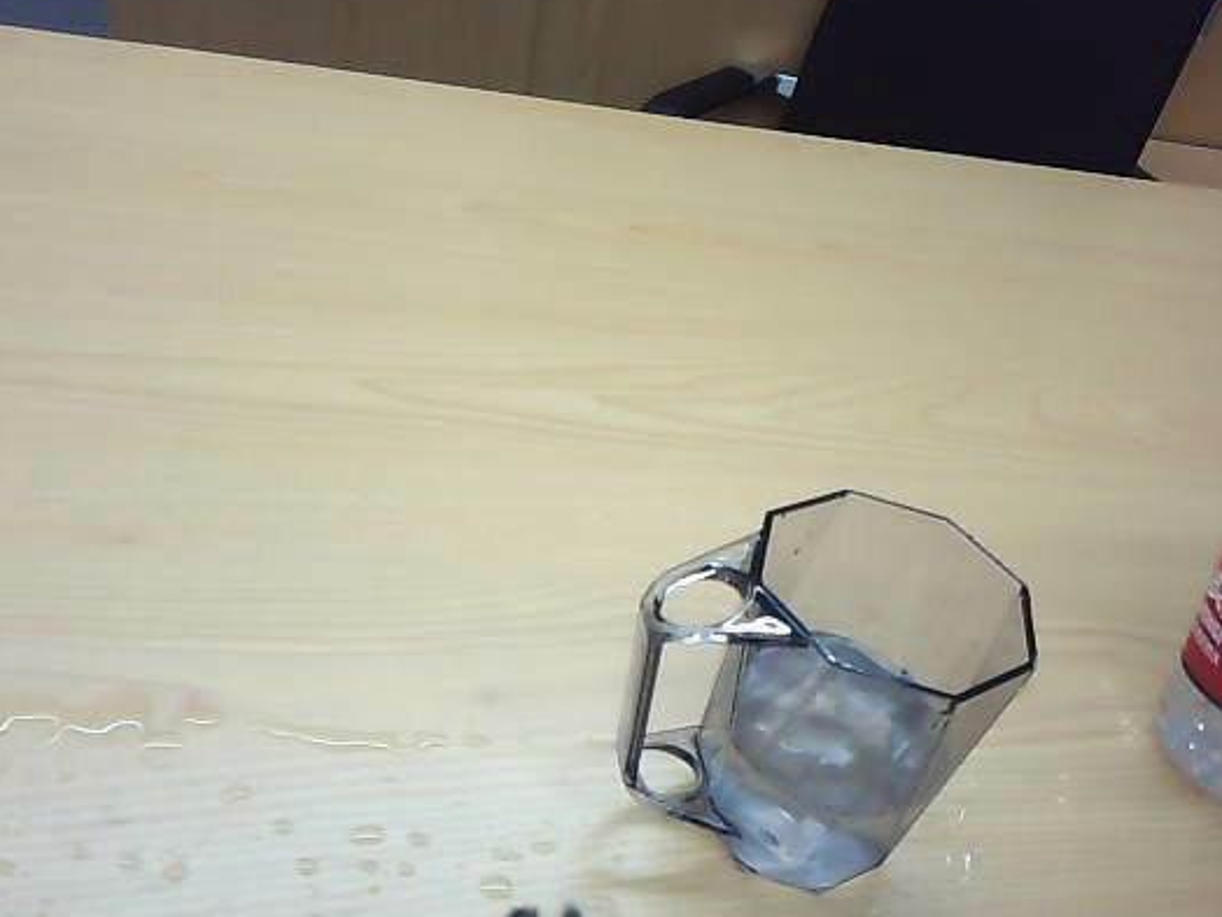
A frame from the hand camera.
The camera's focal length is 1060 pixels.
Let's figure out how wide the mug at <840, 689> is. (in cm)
9 cm

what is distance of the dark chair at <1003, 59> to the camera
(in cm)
137 cm

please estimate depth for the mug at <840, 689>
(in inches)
10 in

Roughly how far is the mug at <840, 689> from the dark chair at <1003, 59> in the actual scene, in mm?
1345 mm

